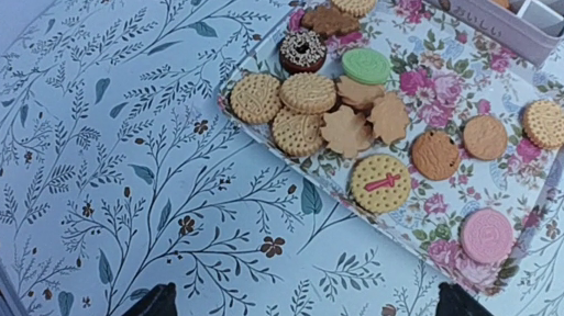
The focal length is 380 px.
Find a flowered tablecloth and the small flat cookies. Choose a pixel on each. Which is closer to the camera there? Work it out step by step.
Flowered tablecloth: pixel (122, 112), depth ≈ 34.8 cm
Small flat cookies: pixel (309, 92), depth ≈ 31.0 cm
Compare the depths: 31.0 < 34.8
Closer: small flat cookies
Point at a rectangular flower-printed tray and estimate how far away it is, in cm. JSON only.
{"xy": [441, 96], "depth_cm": 32.2}
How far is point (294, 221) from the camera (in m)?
0.291
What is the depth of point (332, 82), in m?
0.322
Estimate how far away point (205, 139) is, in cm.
32.7
